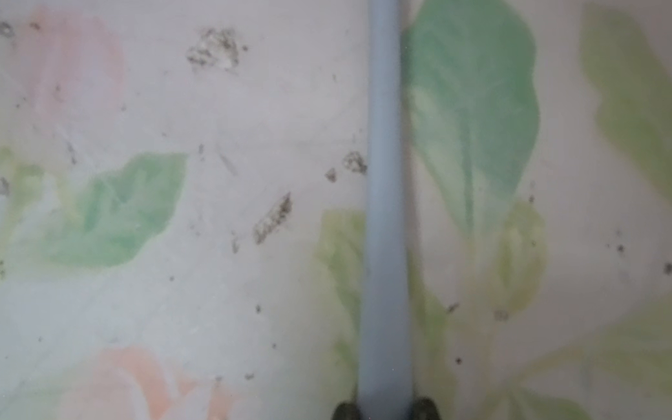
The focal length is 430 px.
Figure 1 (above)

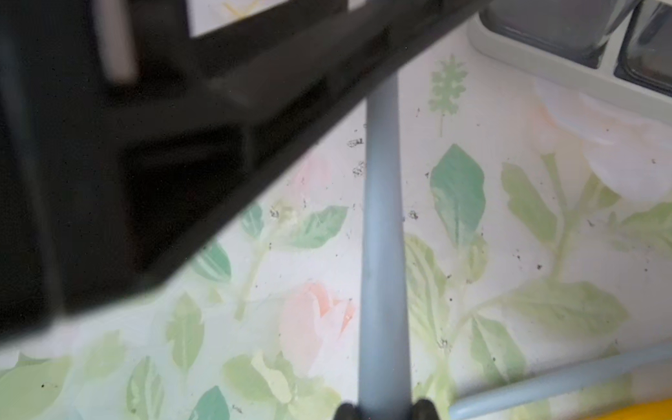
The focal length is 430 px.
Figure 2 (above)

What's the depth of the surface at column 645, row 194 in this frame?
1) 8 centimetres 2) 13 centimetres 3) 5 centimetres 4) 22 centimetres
4
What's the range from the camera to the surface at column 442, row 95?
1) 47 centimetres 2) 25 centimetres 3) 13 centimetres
2
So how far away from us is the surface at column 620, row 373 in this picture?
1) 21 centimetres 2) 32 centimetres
1
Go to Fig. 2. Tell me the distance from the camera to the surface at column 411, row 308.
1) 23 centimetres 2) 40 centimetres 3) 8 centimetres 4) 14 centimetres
1
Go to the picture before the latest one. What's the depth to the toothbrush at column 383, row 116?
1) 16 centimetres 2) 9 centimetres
2
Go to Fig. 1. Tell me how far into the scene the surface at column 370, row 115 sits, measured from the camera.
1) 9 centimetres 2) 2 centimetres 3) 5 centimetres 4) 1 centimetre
1
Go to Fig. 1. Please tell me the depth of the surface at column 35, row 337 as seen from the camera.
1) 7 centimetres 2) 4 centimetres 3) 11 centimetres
3
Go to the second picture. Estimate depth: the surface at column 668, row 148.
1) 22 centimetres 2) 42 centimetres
1
